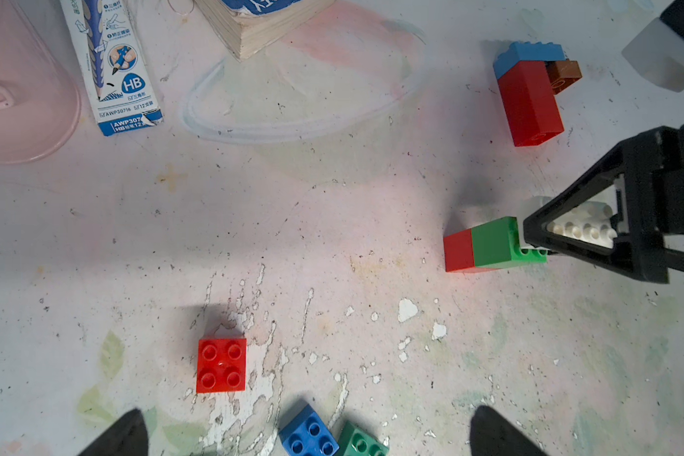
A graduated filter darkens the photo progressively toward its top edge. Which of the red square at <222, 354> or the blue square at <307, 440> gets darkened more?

the red square

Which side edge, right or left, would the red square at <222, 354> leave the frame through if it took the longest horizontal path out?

right

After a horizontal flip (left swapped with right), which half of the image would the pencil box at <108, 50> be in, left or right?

right

